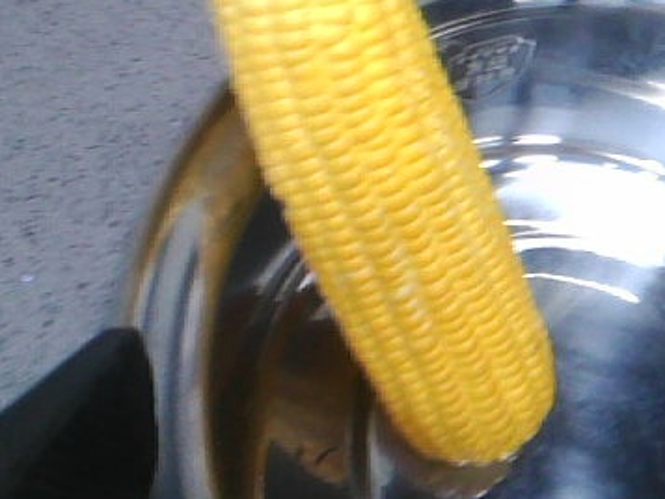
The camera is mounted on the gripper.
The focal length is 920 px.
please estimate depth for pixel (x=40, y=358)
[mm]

322 mm

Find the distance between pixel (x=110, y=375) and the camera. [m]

0.103 m

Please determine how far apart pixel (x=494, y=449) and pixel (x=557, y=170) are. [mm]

102 mm

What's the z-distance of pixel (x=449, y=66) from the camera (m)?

0.265 m

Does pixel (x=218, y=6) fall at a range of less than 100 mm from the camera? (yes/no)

no

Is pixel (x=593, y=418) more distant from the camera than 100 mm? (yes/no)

yes

